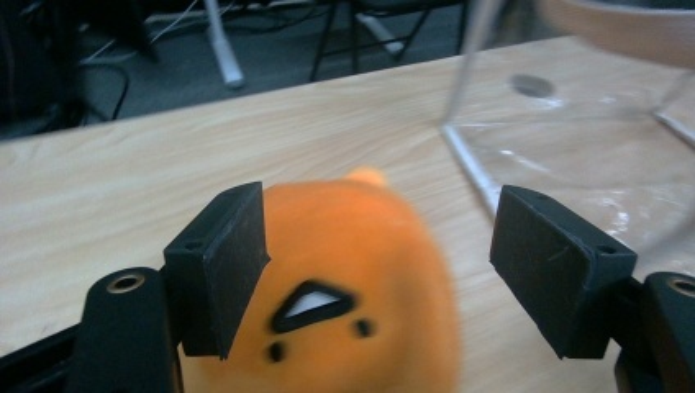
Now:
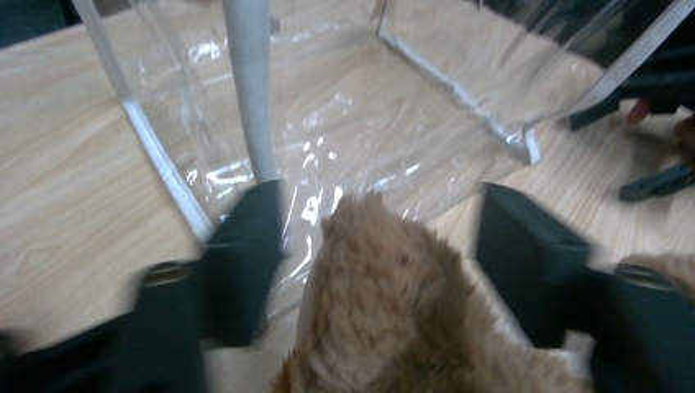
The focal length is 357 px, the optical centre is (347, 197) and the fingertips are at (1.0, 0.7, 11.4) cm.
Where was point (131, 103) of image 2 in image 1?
[451, 127]
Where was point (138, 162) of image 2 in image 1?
[453, 171]
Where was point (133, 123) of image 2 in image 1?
[452, 141]
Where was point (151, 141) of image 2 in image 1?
[469, 157]
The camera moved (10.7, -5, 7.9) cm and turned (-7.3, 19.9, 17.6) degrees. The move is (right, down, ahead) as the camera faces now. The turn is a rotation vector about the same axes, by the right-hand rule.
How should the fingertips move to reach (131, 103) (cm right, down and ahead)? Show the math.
In image 1: (451, 127)
Lens distortion: small
Without the rotation = (451, 127) rotated by (7.3, -19.9, -17.6) degrees = (294, 72)
Disparity in x = 294 - 131 = 163 px
Pixels from centre = 294 - 347 = -53 px
Depth = (focal length * move right - pixels from centre * move ahead) / disparity = (357 * 10.7 - (-53) * 7.9) / 163 = (3819.9 - (-418.7)) / 163 = 4238.6 / 163 = 26.0 cm
Right of the camera ≈ -15.9 cm
Down from the camera ≈ -6.9 cm
From the fingertips = (right, down, depth) - fingertips = (-15.9, -6.9, 26.0) - (1.0, 0.7, 11.4) = (-16.9, -7.6, 14.6) cm
Would closing now pinch that exact spot? no
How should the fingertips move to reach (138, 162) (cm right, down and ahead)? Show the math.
In image 1: (453, 171)
Lens distortion: small
Without the rotation = (453, 171) rotated by (7.3, -19.9, -17.6) degrees = (309, 115)
Disparity in x = 309 - 138 = 171 px
Pixels from centre = 309 - 347 = -38 px
Depth = (focal length * move right - pixels from centre * move ahead) / disparity = (357 * 10.7 - (-38) * 7.9) / 171 = (3819.9 - (-300.2)) / 171 = 4120.1 / 171 = 24.1 cm
Right of the camera = (x - centre x) * depth / focal length = (138 - 347) * 24.1 / 357 = -14.1 cm
Down from the camera = (y - centre y) * depth / focal length = (162 - 197) * 24.1 / 357 = -2.4 cm
From the fingertips = (right, down, depth) - fingertips = (-14.1, -2.4, 24.1) - (1.0, 0.7, 11.4) = (-15.1, -3.1, 12.7) cm
Would closing now pinch that exact spot? no
